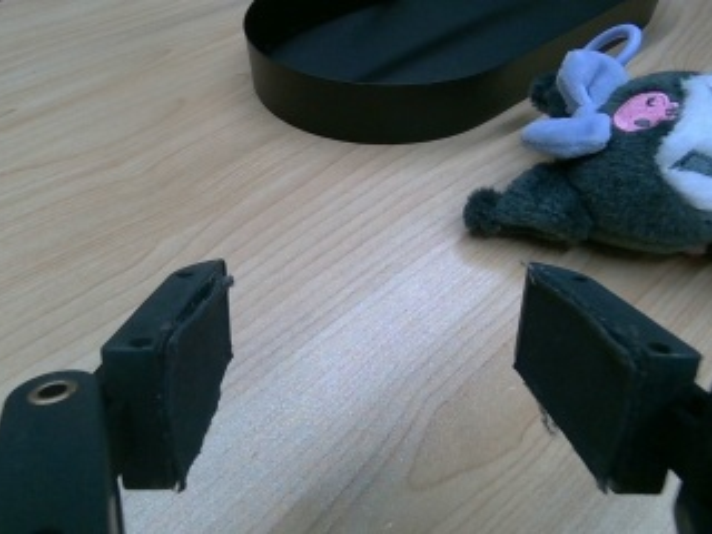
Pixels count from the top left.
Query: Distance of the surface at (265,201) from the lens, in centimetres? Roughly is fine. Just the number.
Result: 20
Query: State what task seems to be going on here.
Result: The gripper may be about to pick up the plush toy and place it in the black tray.
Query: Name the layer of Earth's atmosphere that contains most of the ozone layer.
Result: The stratosphere
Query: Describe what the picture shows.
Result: Two dark gripper fingers are open above a light wood-grain surface, with a black tray with rounded ends at the top and a dark plush toy with a light purple bow on the right.
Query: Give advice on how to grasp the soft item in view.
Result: Grip the plush toy around its thick body with gentle pressure, rather than pulling on its bow or loop.
